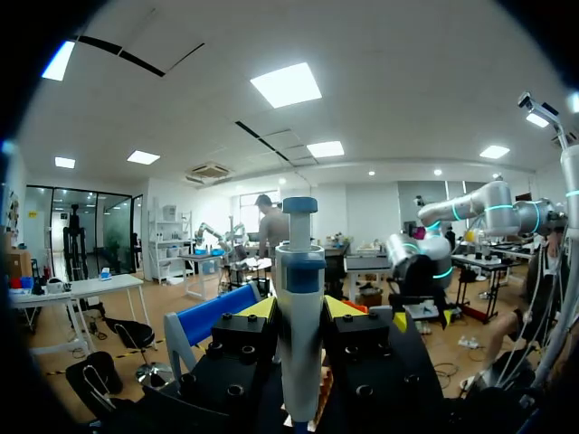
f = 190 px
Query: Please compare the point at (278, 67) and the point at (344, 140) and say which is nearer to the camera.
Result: point at (278, 67)
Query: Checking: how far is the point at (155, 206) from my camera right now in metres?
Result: 3.75
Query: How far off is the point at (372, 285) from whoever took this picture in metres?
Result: 2.94
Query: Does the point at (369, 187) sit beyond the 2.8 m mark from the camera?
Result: Yes
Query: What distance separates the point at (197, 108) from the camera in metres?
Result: 1.74
